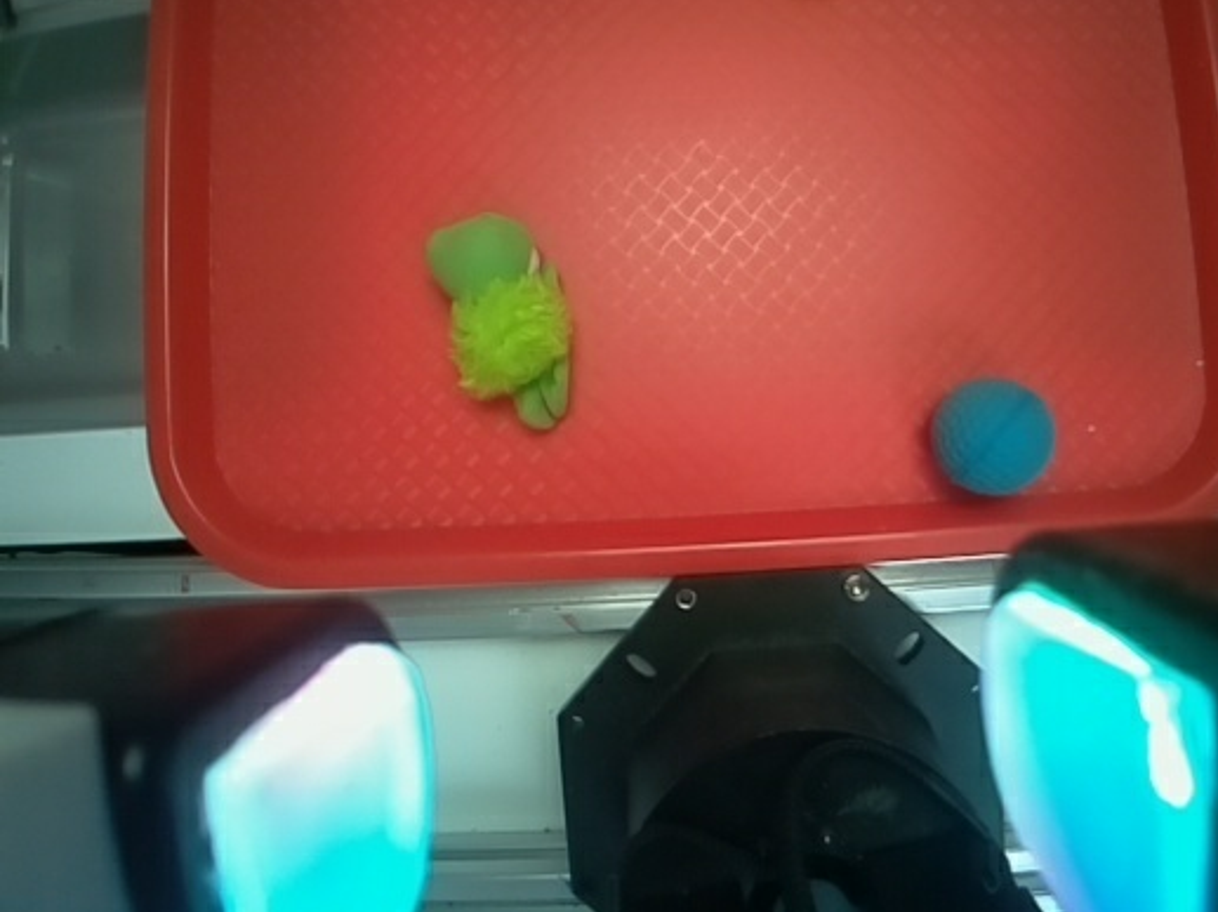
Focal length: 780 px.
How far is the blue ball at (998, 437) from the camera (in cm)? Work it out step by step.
True size ≈ 4.2 cm
Endpoints: (929, 437), (1054, 437)
Apparent size = 1054 - 929 = 125 px
Distance from the camera = focal length · true size / apparent size = 780 · 4.2 / 125 = 26.2 cm
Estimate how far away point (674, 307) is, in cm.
29.0
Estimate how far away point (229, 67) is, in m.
0.293
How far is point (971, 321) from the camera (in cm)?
29.1
